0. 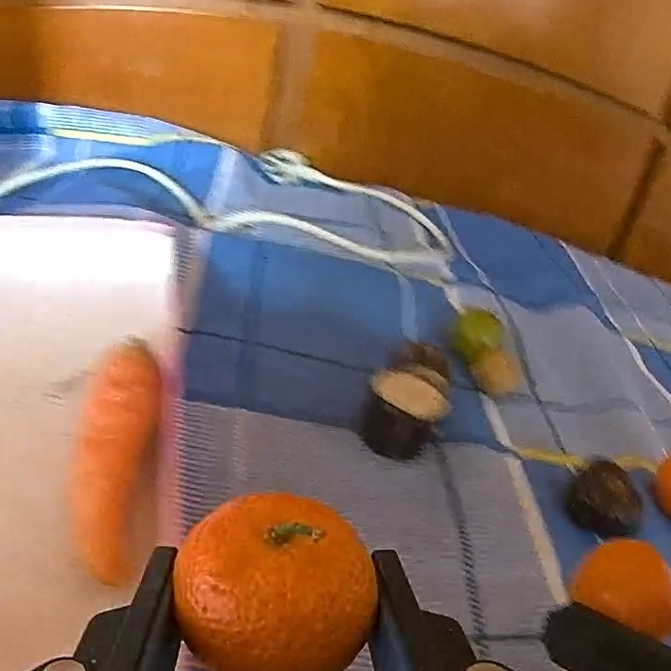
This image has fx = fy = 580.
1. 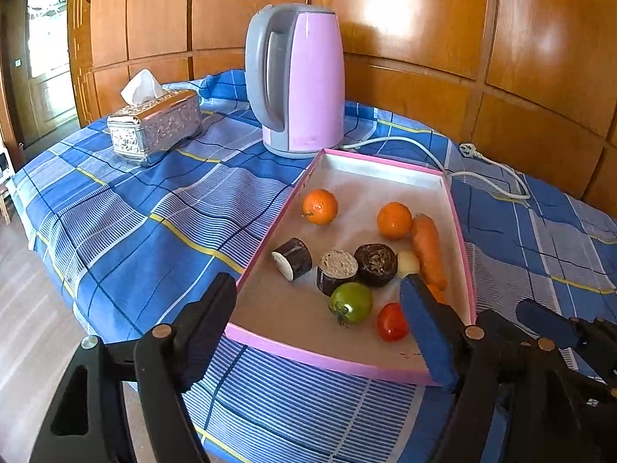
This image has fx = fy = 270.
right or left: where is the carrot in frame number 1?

right

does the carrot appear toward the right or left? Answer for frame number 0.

left

